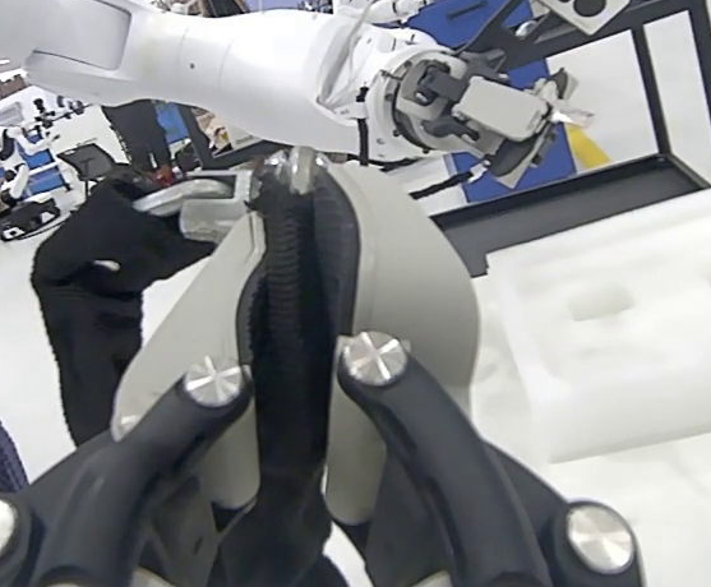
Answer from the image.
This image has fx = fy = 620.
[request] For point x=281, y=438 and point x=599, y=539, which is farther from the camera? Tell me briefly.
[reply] Point x=281, y=438 is farther.
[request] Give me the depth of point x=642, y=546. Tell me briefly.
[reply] 0.315 metres, roughly.
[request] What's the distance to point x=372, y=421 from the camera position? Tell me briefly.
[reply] The camera is 0.084 metres from point x=372, y=421.
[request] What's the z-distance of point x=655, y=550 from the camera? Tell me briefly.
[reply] The camera is 0.311 metres from point x=655, y=550.
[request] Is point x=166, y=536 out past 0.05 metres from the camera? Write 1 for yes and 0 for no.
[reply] 1
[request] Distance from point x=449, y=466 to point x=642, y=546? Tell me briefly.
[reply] That's roughly 0.289 metres.
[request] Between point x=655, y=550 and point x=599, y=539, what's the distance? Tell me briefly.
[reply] It comes to 0.276 metres.
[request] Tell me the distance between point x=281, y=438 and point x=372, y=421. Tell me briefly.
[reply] About 0.037 metres, straight-line.
